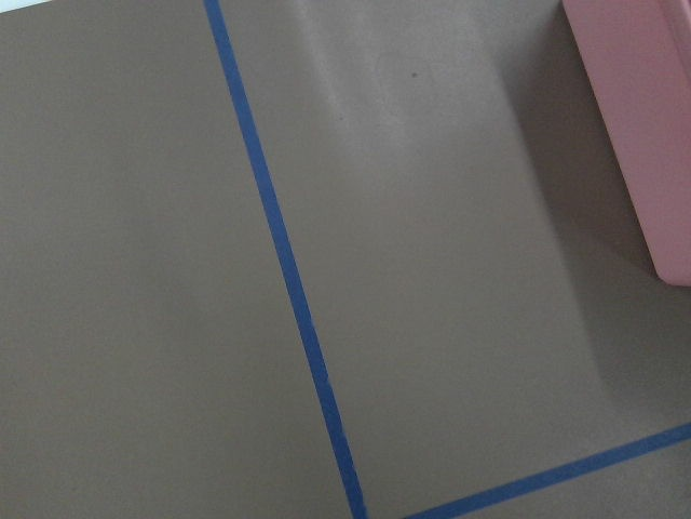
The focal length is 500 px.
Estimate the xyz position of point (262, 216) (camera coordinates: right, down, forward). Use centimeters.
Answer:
(-5.5, -3.0, 33.3)

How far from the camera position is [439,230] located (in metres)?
0.34

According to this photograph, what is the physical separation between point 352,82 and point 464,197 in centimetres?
11.0

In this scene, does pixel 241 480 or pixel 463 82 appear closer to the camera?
pixel 241 480

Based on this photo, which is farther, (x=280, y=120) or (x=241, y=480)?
(x=280, y=120)

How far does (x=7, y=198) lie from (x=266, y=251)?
0.563ft

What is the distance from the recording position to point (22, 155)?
0.33 m

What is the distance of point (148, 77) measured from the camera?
1.114 ft

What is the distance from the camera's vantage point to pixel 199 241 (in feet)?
1.08

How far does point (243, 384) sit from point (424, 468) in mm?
128

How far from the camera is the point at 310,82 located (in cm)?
34.5

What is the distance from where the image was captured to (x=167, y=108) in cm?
33.8

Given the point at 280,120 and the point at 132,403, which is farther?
the point at 280,120

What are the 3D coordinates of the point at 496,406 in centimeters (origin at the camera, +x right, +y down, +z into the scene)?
(9.8, 9.3, 32.7)

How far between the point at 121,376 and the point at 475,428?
0.23 m

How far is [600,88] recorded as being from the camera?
34.7cm

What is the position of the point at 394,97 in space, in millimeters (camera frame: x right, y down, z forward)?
(34, -114, 347)

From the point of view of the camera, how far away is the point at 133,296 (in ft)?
1.06

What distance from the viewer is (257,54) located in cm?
34.6

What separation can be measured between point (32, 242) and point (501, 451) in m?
0.33

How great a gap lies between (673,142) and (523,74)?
109 millimetres
